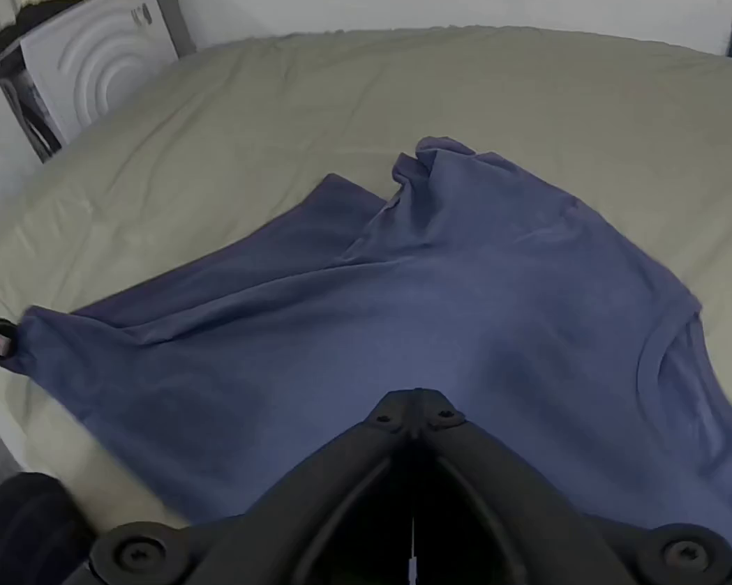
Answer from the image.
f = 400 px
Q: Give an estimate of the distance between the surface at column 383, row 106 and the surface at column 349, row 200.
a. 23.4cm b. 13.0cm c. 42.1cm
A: a
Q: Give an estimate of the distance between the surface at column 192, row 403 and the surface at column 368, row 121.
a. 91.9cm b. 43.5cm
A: b
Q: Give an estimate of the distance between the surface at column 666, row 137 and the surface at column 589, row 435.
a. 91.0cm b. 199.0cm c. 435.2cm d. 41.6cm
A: d
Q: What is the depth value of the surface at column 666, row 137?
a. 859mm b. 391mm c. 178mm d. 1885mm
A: b
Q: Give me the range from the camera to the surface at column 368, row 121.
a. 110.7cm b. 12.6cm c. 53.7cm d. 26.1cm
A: c
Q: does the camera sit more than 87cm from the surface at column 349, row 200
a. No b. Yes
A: a
